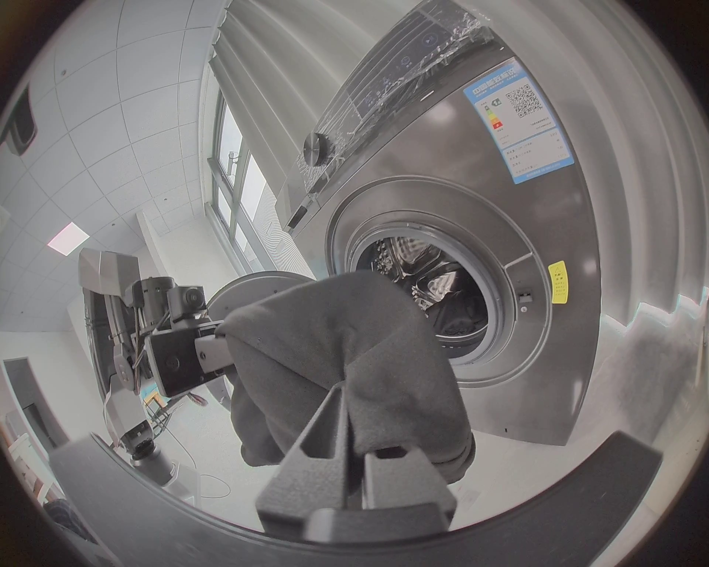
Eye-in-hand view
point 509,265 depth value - 19.6 centimetres
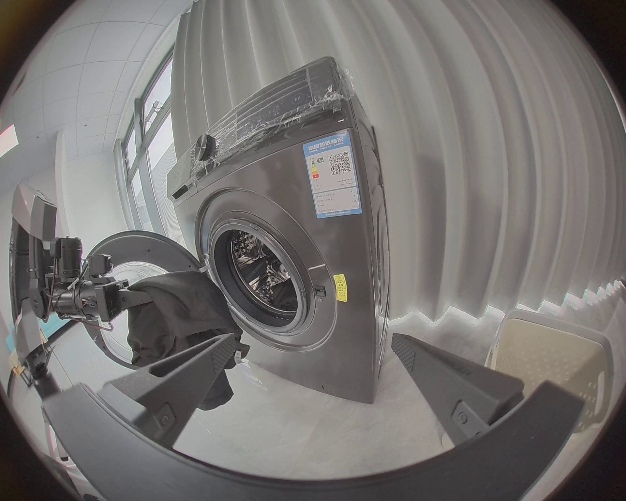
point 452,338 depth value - 53.9 centimetres
